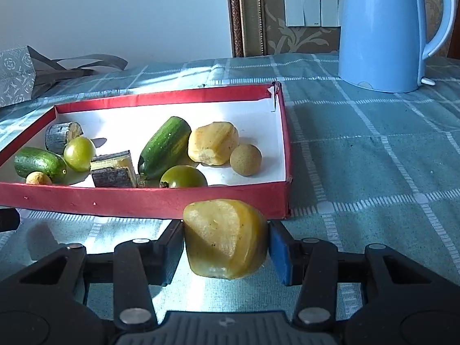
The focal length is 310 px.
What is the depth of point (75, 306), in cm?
5.5
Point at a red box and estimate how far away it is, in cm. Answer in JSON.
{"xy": [254, 107], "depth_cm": 36.8}
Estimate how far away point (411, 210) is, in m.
0.208
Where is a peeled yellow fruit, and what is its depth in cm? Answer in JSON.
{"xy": [227, 234], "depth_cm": 12.7}
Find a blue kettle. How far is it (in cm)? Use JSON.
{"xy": [385, 50], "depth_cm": 40.3}
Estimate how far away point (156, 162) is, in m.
0.262
